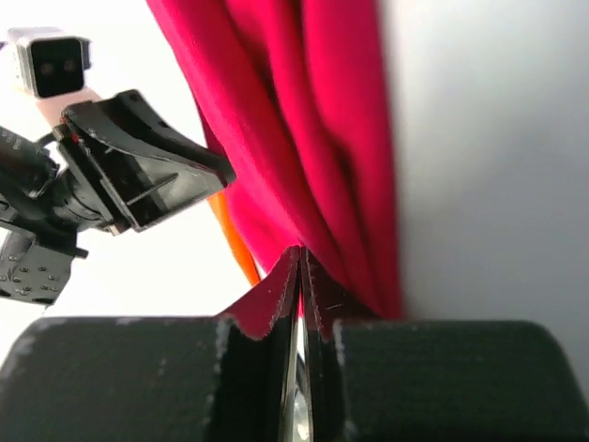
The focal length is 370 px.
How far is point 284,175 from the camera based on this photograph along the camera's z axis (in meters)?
0.152

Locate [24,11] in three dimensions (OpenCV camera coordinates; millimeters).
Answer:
(-486, -377, 667)

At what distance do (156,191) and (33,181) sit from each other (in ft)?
0.416

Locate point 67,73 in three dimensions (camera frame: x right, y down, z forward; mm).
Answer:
(-182, -119, 296)

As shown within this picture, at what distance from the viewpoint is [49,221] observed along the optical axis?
0.346 metres

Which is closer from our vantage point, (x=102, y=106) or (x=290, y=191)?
(x=290, y=191)

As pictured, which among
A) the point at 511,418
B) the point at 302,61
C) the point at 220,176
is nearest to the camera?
the point at 511,418

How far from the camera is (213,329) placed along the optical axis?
1.52 inches

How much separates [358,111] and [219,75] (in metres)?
0.071

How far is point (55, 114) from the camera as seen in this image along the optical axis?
0.904 feet

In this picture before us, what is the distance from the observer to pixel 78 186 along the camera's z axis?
0.308m

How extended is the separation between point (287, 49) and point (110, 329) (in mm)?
125

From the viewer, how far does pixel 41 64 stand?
27.8 centimetres

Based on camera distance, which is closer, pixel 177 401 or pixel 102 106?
pixel 177 401

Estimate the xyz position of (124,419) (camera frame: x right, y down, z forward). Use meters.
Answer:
(-0.017, 0.019, 0.035)

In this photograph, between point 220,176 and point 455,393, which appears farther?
point 220,176

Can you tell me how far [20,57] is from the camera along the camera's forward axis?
0.892 ft

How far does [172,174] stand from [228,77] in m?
0.129

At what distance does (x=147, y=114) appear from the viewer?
0.301m

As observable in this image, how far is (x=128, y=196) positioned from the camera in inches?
11.16

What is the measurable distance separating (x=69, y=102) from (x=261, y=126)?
8.32 inches

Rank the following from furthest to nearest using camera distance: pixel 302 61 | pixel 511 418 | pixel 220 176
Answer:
pixel 220 176 → pixel 302 61 → pixel 511 418
